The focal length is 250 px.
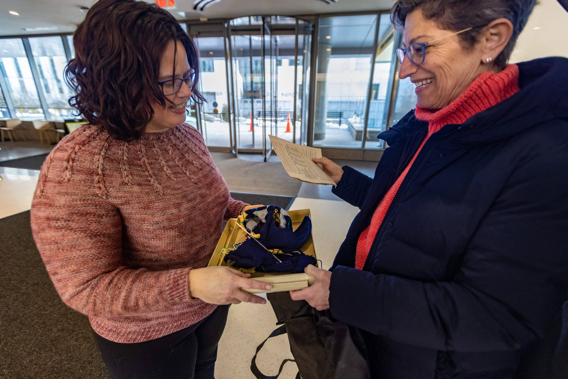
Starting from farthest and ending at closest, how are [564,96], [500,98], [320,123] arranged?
[320,123]
[500,98]
[564,96]

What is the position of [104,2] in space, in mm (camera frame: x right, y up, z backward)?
(-520, 541, -711)

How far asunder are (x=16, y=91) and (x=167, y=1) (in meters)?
7.93

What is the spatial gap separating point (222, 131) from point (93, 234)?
6.50m

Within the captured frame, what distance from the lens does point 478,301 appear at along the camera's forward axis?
0.57 m

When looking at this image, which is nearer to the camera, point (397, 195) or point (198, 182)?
point (397, 195)

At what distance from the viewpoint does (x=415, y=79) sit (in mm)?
766

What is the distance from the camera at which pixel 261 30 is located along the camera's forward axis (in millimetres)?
5484

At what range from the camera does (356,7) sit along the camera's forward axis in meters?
4.86

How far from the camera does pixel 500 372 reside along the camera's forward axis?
674 millimetres

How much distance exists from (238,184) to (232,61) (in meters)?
3.21

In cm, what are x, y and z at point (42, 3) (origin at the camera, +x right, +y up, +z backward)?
(-485, 373, -494)

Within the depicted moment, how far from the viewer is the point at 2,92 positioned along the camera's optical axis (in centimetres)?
827

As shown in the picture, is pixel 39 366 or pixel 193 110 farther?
pixel 193 110

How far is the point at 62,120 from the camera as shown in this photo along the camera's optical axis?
26.4ft

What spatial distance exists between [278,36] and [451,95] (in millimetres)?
5910

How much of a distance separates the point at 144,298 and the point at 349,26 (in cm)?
633

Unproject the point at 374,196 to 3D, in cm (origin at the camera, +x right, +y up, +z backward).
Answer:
(31, -2, -84)

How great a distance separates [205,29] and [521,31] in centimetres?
675

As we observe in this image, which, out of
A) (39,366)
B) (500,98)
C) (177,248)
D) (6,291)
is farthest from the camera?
(6,291)

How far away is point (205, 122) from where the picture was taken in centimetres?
674

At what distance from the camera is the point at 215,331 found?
43.3 inches

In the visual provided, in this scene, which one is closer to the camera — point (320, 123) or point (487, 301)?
point (487, 301)
